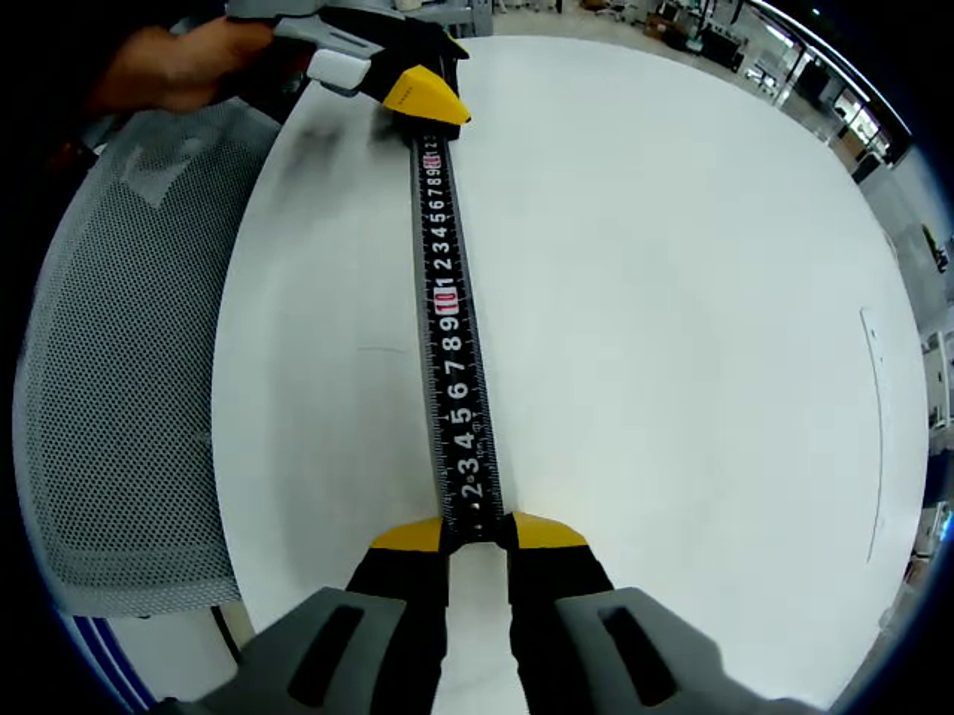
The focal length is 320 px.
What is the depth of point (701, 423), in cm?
13.0
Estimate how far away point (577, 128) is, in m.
0.178
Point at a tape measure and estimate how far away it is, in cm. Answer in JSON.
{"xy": [455, 386], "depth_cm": 12.4}
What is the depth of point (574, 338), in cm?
14.2
